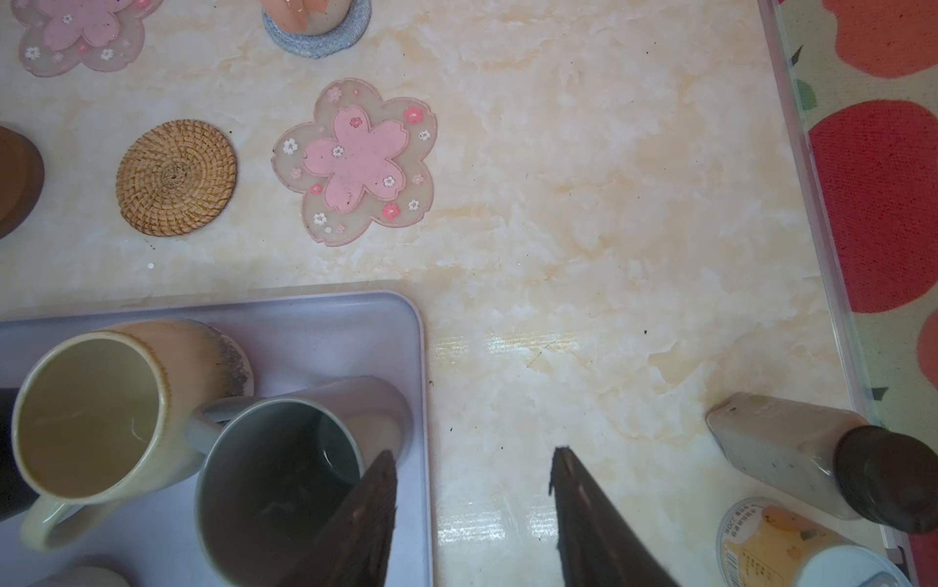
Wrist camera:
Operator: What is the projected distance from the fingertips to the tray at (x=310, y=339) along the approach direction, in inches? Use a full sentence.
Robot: The tray at (x=310, y=339) lies ahead of the gripper tips, along the gripper axis, by 6.5 inches.
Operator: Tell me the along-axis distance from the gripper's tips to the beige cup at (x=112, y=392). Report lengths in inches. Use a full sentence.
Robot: Projected onto the approach axis, the distance from the fingertips to the beige cup at (x=112, y=392) comes to 4.1 inches.
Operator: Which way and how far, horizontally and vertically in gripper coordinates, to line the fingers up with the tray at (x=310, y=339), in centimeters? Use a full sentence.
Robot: In gripper coordinates, pointing the fingers straight at the tray at (x=310, y=339) calls for a shift of 13.4 centimeters to the left and 7.7 centimeters down.
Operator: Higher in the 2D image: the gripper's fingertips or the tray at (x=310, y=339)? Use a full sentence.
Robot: In the 2D image, the tray at (x=310, y=339) appears higher than the gripper's fingertips.
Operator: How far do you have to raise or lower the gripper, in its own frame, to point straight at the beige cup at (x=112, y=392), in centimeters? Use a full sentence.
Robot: The up/down move of the end effector in its own frame that lines it up with the beige cup at (x=112, y=392) is 7.2 centimeters down.
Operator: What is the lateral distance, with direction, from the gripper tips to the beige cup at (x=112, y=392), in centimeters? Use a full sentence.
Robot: Measured left/right from the fingertips, the beige cup at (x=112, y=392) sits 23.8 centimeters to the left.
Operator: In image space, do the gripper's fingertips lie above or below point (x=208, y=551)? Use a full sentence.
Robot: In the 2D image, the gripper's fingertips are above point (x=208, y=551).
